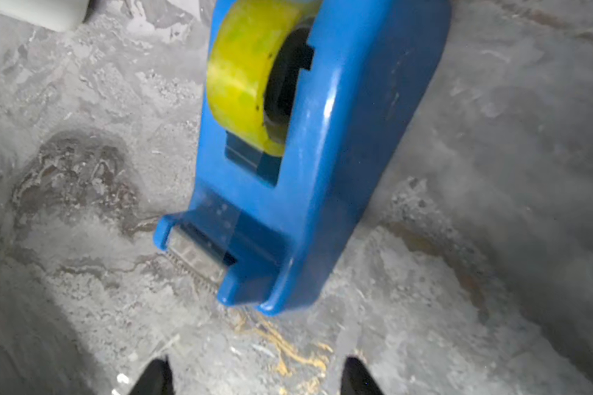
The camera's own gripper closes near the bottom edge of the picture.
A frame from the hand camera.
The distance from the fingertips to the blue dispenser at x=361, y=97 is 7.0 centimetres.
Along the gripper's pointing direction, the yellowish roll lies ahead of the fingertips by 3.6 centimetres.
For the TCP to aim directly at the yellowish roll, the required in-plane correction is 0.2 centimetres to the left and 6.0 centimetres up.
